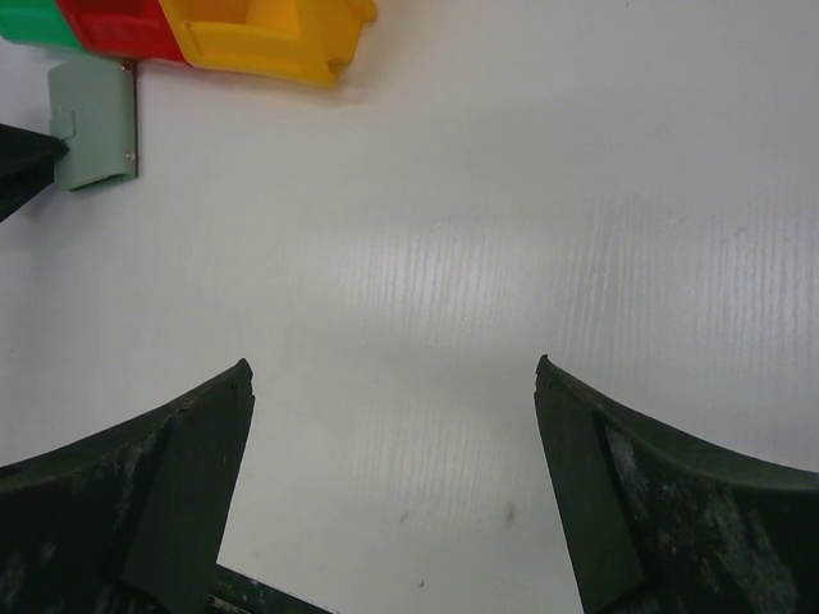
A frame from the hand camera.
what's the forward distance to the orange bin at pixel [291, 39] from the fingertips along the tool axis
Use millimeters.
Around 224 millimetres.
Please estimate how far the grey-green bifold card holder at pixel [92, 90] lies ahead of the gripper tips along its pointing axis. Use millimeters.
Around 311 millimetres.
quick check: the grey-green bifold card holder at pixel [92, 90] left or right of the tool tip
Left.
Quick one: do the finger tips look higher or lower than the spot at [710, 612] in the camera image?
Higher.
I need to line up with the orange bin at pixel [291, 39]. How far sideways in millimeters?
62 millimetres left.
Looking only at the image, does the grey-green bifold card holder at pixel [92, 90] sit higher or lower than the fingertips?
Higher.
